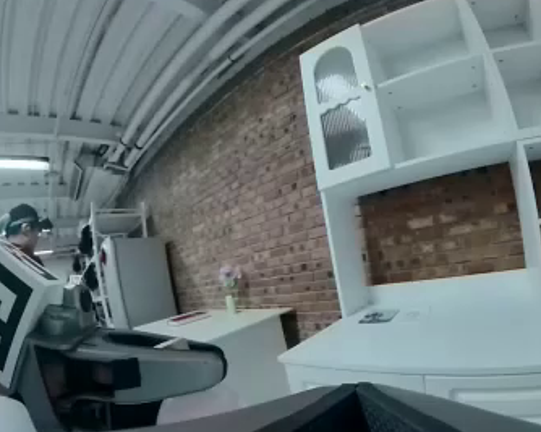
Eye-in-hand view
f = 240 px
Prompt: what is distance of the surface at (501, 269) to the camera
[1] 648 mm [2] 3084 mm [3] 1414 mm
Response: 1

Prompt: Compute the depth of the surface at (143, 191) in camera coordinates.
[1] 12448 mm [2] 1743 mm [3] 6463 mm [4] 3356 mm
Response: 4

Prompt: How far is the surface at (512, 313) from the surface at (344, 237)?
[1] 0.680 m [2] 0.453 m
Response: 1

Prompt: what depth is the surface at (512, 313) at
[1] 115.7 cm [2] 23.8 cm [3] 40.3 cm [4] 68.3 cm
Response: 3

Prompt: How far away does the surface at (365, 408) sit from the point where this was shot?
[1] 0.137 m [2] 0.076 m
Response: 2

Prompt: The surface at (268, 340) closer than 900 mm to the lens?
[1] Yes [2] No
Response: 2

